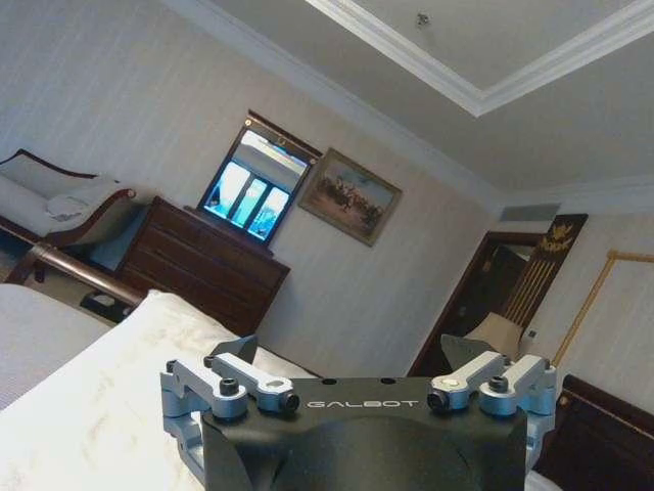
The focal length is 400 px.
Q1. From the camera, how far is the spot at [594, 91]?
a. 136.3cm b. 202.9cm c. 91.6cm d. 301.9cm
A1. b.

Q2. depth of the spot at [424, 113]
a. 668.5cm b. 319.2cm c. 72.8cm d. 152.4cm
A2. b.

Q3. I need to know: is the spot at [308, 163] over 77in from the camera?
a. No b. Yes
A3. b.

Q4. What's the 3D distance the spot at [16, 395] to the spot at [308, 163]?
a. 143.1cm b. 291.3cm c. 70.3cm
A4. b.

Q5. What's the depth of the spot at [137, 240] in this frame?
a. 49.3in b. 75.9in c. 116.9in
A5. c.

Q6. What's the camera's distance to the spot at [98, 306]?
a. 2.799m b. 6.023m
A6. a.

